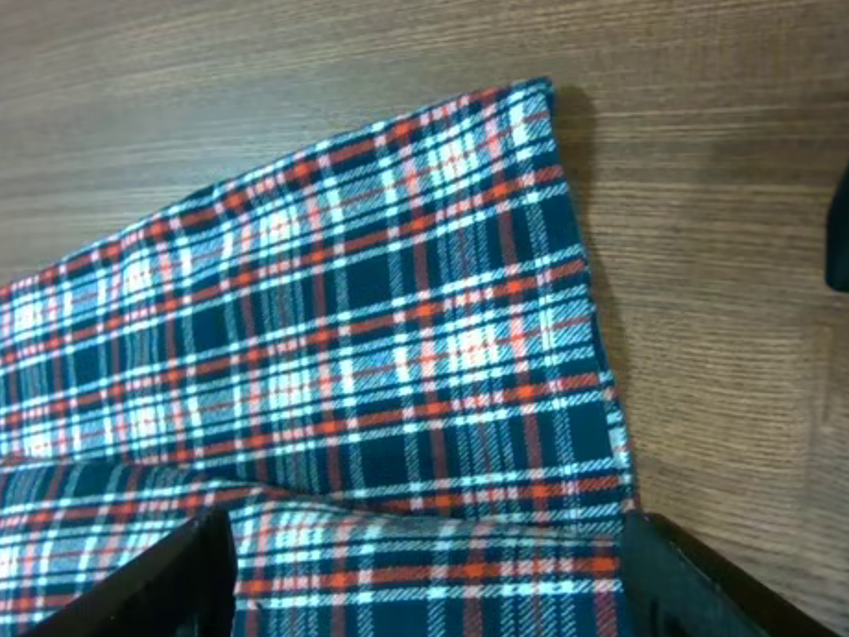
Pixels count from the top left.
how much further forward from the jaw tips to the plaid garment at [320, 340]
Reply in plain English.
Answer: 0.158 metres from the fingertips.
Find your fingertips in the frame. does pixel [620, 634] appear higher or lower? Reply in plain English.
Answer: Pixel [620, 634] is lower in the frame.
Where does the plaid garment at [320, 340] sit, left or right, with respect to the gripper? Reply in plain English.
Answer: My answer: left.
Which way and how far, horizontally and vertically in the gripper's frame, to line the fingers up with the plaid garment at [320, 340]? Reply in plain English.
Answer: It's 0.054 metres left and 0.044 metres down.
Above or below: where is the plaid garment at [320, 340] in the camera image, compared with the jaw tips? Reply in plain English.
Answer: In the camera image, the plaid garment at [320, 340] is above the jaw tips.
